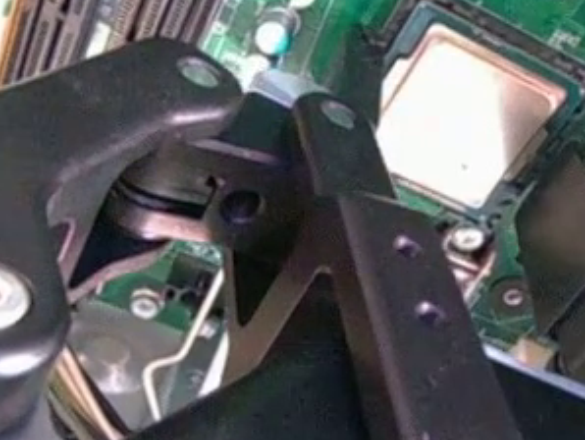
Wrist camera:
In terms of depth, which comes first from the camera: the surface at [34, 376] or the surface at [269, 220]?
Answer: The surface at [34, 376].
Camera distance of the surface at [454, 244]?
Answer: 17.2cm.
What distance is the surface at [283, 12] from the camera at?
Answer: 14.5cm.
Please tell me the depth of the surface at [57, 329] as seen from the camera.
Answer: 6.9cm.
